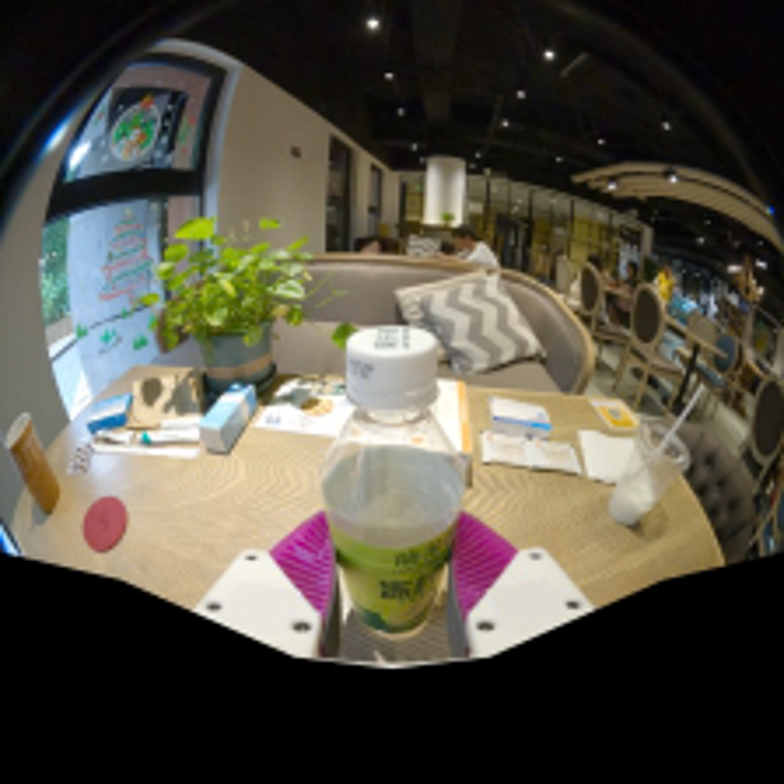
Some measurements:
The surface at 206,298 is 172 mm above the table.
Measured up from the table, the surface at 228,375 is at 46 mm.
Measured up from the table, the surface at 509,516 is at 0 mm.
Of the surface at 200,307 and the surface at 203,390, the surface at 203,390 is lower.
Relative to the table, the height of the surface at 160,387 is 32 mm.
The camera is 259 mm above the table.
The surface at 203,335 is 119 mm above the table.
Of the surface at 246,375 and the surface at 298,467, the surface at 298,467 is lower.
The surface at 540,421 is 23 mm above the table.
